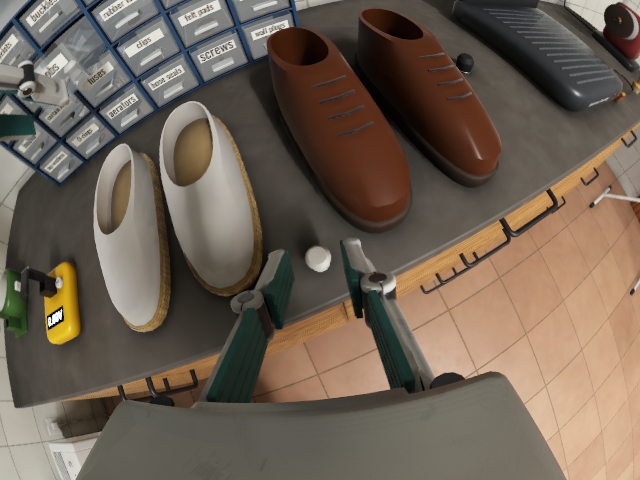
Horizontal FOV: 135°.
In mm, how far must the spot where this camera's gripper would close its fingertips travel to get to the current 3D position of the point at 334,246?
83

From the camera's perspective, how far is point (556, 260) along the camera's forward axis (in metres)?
1.010

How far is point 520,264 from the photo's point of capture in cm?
103.7

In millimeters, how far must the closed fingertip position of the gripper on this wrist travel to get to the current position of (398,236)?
110

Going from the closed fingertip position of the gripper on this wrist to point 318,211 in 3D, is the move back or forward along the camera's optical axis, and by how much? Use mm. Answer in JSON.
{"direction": "forward", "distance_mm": 94}

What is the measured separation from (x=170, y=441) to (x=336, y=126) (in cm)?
22.8

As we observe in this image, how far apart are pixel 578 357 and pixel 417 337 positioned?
3.067 ft

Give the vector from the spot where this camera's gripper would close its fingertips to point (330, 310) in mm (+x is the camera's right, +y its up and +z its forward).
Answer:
(17, -80, 208)

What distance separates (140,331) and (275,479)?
27.9 centimetres

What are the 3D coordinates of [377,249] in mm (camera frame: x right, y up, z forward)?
(53, -9, 246)

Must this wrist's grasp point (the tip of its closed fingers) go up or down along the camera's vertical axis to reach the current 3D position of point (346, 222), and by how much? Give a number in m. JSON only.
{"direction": "up", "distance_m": 0.037}

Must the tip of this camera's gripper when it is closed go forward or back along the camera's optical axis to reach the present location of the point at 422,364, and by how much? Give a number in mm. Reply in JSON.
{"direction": "back", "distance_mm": 92}

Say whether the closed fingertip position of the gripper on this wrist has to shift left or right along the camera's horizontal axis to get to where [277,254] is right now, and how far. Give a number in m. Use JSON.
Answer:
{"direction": "left", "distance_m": 0.025}

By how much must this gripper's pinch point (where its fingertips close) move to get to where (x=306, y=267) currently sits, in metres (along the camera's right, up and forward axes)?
(-0.010, -0.005, 0.076)

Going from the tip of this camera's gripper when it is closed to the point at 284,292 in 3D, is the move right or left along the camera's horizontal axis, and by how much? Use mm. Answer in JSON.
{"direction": "left", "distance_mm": 18}

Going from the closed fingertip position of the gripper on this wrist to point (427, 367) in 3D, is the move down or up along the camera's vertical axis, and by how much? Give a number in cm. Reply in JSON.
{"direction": "down", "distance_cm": 2.1}

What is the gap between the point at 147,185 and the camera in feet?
0.906

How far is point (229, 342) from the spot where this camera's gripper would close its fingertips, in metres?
0.083

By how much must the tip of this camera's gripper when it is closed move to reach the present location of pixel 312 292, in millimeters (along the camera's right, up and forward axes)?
(-4, -26, 68)

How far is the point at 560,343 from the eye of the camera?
2.867 ft
